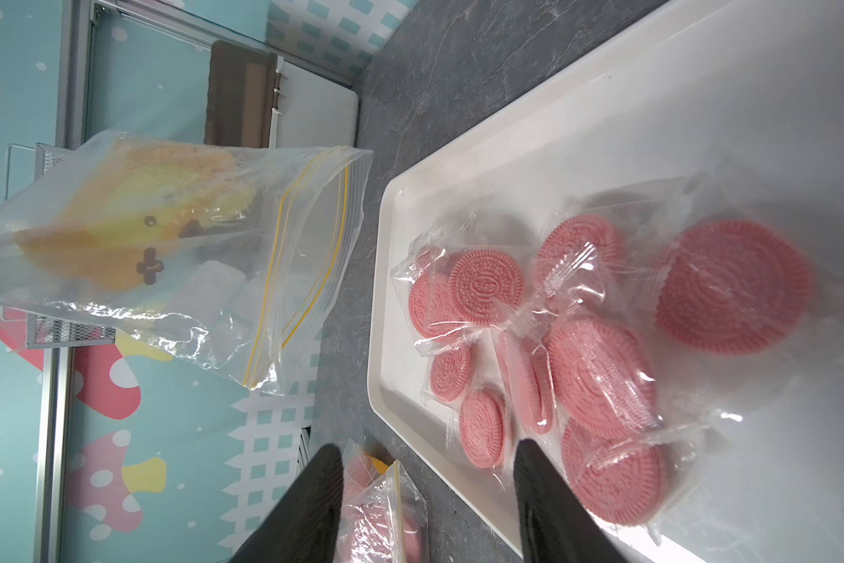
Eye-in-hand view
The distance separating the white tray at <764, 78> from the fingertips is 0.167 m.
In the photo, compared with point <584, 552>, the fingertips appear higher.
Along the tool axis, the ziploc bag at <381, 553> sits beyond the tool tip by 0.083 m.
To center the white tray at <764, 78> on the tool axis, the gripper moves 0.117 m right and 0.096 m up.
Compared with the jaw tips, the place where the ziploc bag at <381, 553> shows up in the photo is lower.
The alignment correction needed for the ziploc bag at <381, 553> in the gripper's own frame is 0.035 m left and 0.213 m down.
